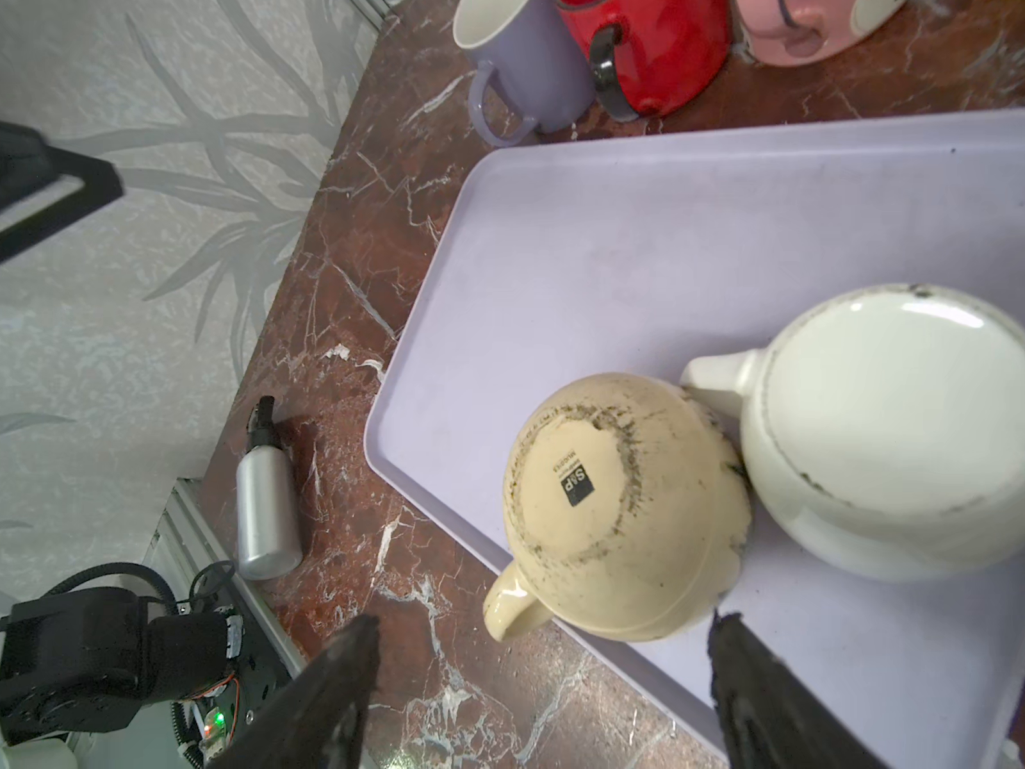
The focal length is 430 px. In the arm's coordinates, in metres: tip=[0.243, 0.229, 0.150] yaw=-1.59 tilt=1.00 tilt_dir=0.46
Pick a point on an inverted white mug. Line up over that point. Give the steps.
Inverted white mug: pixel (904, 433)
Where the gripper would land: (643, 612)
Gap right in the picture ≈ 0.075 m
Gap up in the picture ≈ 0.038 m
Picture right, in the arm's axes = (cos(yaw), sin(yaw)) = (cos(-1.59), sin(-1.59)) = (-0.019, -1.000)
Picture up, in the arm's axes = (-sin(yaw), cos(yaw)) = (1.000, -0.019)
Move = gap right * picture right + gap up * picture up = 0.075 * (-0.019, -1.000) + 0.038 * (1.000, -0.019) = (0.037, -0.076) m
Goal = tip + move = (0.243, 0.229) + (0.037, -0.076) = (0.280, 0.153) m
Distance to move = sqrt(0.037^2 + (-0.076)^2) = 0.085 m
Lined up before moving (within 0.02 m)? 0.085 >= 0.02, so no
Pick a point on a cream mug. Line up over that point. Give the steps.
Cream mug: pixel (610, 492)
Where the gripper would land: (643, 612)
Gap right in the picture ≈ -0.002 m
Gap up in the picture ≈ 0.035 m
Picture right, in the arm's axes = (cos(yaw), sin(yaw)) = (cos(-1.59), sin(-1.59)) = (-0.019, -1.000)
Picture up, in the arm's axes = (-sin(yaw), cos(yaw)) = (1.000, -0.019)
Move = gap right * picture right + gap up * picture up = -0.002 * (-0.019, -1.000) + 0.035 * (1.000, -0.019) = (0.035, 0.001) m
Goal = tip + move = (0.243, 0.229) + (0.035, 0.001) = (0.278, 0.230) m
Distance to move = sqrt(0.035^2 + 0.001^2) = 0.035 m
Lined up before moving (within 0.02 m)? 0.035 >= 0.02, so no
